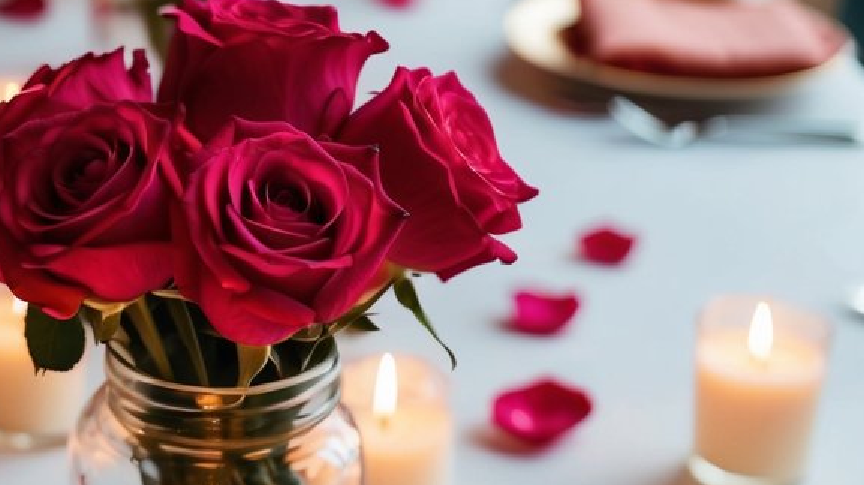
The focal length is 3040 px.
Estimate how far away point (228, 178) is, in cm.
126.8
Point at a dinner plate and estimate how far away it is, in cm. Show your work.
Pixel: (560, 60)
Edges: (502, 27), (812, 78)
Size in the image = sqrt((812 - 502)^2 + (78 - 27)^2) = 314 px
True size: about 20.9 cm
Distance from the camera = focal length * true size / size in the image = 3040 * 20.9 / 314 = 202.3 cm
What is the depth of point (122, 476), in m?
1.414
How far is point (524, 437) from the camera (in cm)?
162.3
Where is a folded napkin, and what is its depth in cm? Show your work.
Pixel: (703, 30)
Edges: (575, 27), (840, 42)
Size in the image = sqrt((840 - 575)^2 + (42 - 27)^2) = 265 px
True size: about 17.6 cm
Distance from the camera = focal length * true size / size in the image = 3040 * 17.6 / 265 = 201.9 cm
